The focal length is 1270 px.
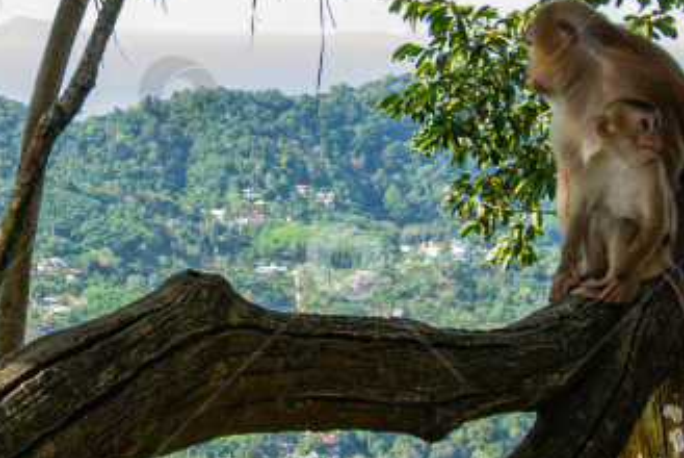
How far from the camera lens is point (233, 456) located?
477 cm

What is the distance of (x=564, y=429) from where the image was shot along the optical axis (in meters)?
1.50

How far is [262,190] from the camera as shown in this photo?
3.80 m

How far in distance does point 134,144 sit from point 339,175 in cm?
84

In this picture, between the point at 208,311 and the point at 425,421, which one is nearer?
the point at 208,311

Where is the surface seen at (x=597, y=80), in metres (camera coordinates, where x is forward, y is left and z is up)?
(2.19, -0.45, 0.26)

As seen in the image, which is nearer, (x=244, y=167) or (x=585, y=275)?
(x=585, y=275)

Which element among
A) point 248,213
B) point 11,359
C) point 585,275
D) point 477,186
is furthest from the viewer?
point 477,186

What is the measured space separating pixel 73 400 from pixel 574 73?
142cm

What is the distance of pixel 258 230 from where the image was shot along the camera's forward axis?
480cm

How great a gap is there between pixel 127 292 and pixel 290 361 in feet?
7.21

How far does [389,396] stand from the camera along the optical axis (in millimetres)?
1336

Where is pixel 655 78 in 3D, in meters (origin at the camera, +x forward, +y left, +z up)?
(2.11, -0.53, 0.25)

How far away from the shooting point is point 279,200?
3730 mm

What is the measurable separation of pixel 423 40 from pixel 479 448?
2.26 m

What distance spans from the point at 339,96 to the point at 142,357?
463 centimetres

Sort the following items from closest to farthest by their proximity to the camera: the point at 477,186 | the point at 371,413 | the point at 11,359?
1. the point at 11,359
2. the point at 371,413
3. the point at 477,186

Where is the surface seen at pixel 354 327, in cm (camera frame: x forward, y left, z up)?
(132, -1, -10)

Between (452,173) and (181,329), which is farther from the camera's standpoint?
(452,173)

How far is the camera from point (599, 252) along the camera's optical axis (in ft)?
6.66

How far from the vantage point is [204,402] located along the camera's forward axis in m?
1.17

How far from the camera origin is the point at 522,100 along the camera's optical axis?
13.1ft

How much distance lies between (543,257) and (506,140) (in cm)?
61
